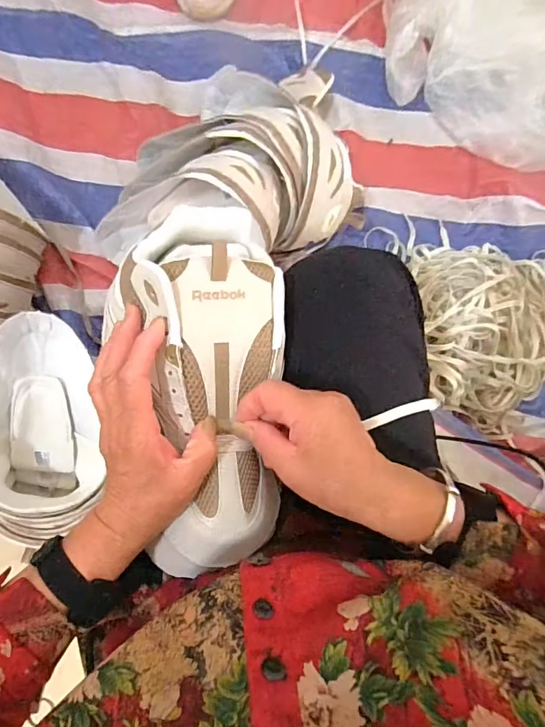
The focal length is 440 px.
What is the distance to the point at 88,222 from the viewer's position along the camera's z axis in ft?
2.271

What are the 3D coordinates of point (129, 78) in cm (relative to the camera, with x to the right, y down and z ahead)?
(-22.3, -41.1, 71.6)

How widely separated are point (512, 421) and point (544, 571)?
0.530 metres

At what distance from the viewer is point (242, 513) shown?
0.313 meters

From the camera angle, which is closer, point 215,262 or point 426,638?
point 426,638

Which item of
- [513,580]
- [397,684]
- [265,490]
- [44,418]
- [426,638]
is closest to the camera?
[397,684]

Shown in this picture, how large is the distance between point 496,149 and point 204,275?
0.598 meters

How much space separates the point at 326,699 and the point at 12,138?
80.8 cm

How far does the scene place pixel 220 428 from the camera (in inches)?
12.98

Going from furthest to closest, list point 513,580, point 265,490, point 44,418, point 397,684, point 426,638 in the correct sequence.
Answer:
point 44,418, point 265,490, point 513,580, point 426,638, point 397,684

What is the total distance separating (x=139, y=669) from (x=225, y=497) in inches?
5.30

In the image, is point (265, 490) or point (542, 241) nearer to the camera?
point (265, 490)

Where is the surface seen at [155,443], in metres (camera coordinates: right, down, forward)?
(-0.082, 0.057, 0.286)

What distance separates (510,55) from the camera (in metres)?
0.666

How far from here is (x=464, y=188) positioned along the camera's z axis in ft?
2.488

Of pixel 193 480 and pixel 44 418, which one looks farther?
pixel 44 418

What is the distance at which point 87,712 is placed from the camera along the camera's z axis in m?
0.175

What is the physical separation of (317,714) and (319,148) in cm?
59.0

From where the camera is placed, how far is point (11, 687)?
224mm

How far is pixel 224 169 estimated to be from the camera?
1.839 feet

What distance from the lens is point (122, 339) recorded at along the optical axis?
1.010ft

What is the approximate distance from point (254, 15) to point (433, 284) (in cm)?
47.6

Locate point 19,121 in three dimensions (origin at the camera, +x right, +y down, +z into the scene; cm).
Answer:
(-38.9, -35.4, 69.3)
